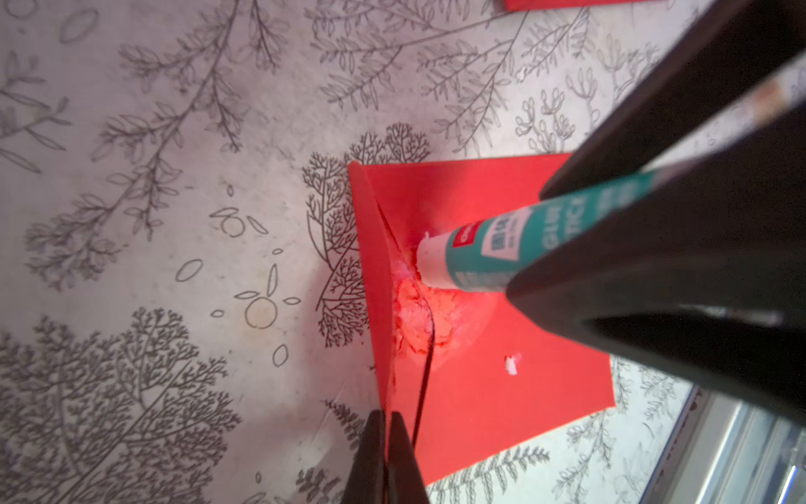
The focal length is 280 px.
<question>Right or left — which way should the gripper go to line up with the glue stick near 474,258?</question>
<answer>Right.</answer>
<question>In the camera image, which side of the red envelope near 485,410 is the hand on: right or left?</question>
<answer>Left.</answer>
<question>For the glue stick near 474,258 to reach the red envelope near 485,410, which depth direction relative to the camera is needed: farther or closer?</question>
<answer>Farther.</answer>
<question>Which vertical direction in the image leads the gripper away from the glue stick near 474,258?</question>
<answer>Down.</answer>
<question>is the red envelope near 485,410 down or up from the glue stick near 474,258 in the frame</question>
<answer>Down.</answer>
